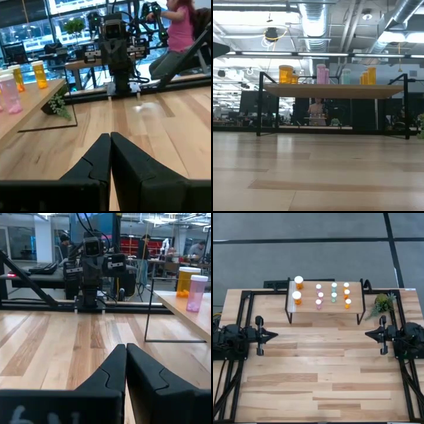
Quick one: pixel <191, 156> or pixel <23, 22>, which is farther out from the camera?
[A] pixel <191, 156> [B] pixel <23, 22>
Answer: [B] pixel <23, 22>
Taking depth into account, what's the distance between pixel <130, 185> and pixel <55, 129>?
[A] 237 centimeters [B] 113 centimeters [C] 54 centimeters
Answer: [C] 54 centimeters
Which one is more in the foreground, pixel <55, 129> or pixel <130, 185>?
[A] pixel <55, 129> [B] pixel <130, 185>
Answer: [B] pixel <130, 185>
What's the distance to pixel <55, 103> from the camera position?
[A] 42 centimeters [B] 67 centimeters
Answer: [B] 67 centimeters
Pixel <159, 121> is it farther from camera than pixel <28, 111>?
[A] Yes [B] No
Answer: [A] Yes
